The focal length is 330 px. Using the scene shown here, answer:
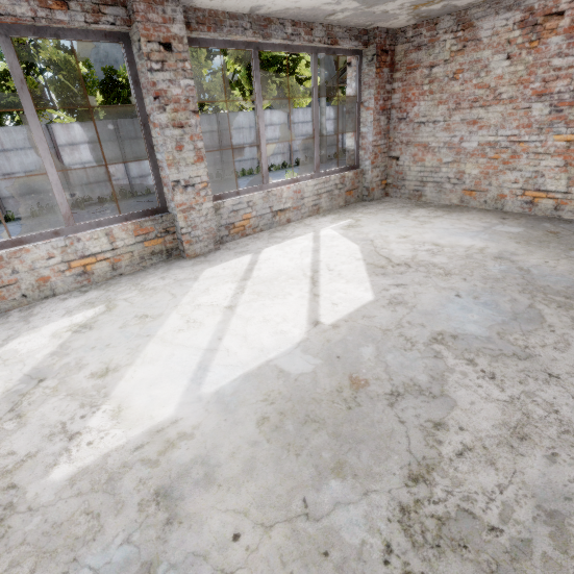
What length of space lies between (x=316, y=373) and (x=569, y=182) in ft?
18.2

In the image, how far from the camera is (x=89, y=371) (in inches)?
110

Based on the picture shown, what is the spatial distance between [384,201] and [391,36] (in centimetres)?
309

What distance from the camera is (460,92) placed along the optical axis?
6.08 metres

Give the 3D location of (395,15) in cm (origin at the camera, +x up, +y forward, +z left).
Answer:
(449, 557, -178)

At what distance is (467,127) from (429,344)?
5.18 metres

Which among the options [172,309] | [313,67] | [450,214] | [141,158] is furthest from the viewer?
[141,158]

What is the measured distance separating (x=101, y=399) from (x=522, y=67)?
724 centimetres

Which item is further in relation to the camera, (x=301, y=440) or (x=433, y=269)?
(x=433, y=269)

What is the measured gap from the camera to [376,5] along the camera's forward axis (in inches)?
196

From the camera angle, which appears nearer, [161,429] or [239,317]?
[161,429]

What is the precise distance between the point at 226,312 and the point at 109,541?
219cm

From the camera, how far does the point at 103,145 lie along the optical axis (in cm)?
1643

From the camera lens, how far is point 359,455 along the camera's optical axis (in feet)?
6.47

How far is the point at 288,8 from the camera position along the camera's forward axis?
15.4 ft

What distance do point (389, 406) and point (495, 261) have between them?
117 inches

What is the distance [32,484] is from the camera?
1890 millimetres

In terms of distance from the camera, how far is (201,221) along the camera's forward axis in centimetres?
500

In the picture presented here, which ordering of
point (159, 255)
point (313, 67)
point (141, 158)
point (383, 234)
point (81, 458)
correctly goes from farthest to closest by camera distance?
1. point (141, 158)
2. point (313, 67)
3. point (383, 234)
4. point (159, 255)
5. point (81, 458)

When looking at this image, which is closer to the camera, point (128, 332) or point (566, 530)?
point (566, 530)

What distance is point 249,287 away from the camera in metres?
4.07

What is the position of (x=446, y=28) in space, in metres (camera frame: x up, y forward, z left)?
(4.50, 5.92, -2.76)

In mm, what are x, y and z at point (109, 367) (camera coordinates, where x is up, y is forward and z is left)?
(-694, 2823, 1537)
